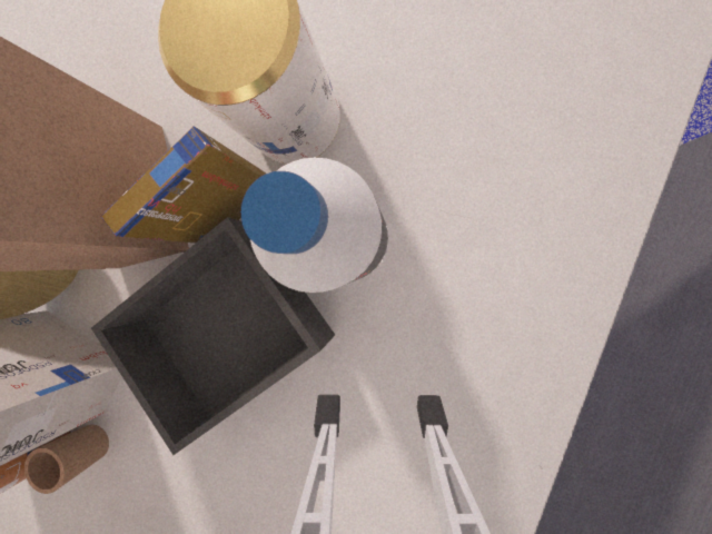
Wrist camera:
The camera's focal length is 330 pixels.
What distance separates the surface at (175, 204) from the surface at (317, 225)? Approximately 12.5 cm.
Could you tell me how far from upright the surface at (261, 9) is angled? Approximately 90 deg.
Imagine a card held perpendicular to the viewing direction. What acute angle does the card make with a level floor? Approximately 8 deg.
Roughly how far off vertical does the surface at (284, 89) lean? Approximately 0 deg.
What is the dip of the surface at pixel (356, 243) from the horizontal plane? Approximately 55 deg.
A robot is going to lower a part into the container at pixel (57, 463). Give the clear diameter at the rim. Approximately 2.9 cm.
